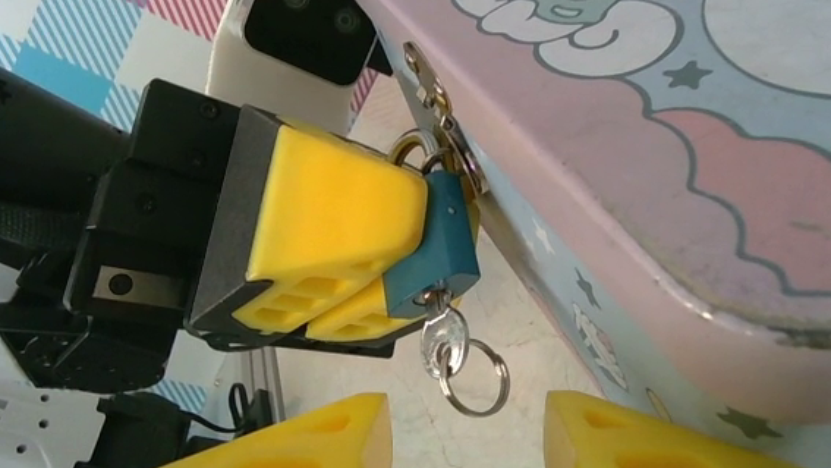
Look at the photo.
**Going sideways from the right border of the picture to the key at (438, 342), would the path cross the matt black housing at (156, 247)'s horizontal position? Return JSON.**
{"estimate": "no"}

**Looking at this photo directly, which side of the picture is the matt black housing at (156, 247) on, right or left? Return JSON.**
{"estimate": "left"}

